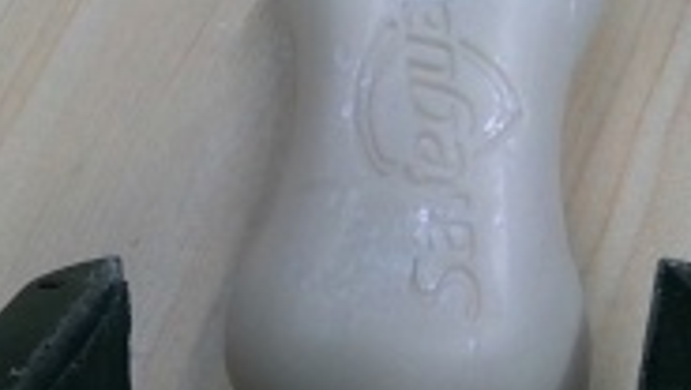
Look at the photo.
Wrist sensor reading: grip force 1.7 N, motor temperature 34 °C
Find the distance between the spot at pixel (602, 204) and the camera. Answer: The depth is 0.140 metres.
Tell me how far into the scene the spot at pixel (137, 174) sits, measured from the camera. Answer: The depth is 0.148 metres.
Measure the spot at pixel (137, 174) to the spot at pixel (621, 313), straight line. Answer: About 0.087 metres.
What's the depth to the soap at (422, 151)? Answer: Approximately 0.111 metres.
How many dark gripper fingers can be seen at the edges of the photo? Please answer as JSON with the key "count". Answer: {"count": 2}
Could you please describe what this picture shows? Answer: A pale, curved bar of Safeguard soap lies on a light wood-grain surface, with dark gripper fingers at the lower left and right edges.
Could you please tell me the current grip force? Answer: The grip force is 1.7 N.
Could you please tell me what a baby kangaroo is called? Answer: A baby kangaroo is called a joey.
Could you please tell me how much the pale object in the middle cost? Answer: Sorry, I can't tell its price from a photo.
